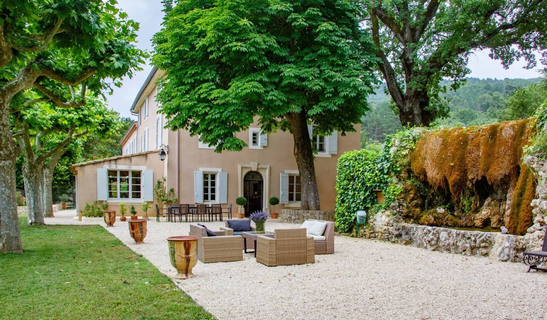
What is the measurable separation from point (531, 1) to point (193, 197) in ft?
51.3

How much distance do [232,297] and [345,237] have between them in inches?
287

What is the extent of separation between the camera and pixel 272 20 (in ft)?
47.4

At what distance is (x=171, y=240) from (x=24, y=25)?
5.36 metres

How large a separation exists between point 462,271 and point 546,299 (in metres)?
1.83

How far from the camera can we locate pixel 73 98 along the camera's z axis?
1077cm

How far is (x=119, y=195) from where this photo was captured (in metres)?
18.3

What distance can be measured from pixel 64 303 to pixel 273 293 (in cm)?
247

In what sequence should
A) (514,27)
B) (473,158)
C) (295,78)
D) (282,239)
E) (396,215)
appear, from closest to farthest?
(282,239), (473,158), (396,215), (295,78), (514,27)

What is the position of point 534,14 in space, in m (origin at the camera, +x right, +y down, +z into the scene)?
(9.85, -5.47, 15.78)

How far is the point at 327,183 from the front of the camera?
67.9ft

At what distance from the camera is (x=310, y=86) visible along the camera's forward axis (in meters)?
13.3

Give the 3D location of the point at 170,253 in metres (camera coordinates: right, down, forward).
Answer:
(-1.53, 1.38, 6.20)

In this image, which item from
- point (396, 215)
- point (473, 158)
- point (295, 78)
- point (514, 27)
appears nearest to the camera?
point (473, 158)

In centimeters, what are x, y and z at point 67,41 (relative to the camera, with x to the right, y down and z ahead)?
(-353, -202, 714)

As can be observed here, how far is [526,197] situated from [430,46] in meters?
11.0

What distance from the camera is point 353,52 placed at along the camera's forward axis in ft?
49.1

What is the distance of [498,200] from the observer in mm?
9461

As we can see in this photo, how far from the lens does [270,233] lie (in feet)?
29.3

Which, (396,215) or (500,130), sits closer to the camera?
(500,130)

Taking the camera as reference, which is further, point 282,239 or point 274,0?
point 274,0

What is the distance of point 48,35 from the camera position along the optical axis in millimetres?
6910

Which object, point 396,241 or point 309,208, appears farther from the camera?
point 309,208
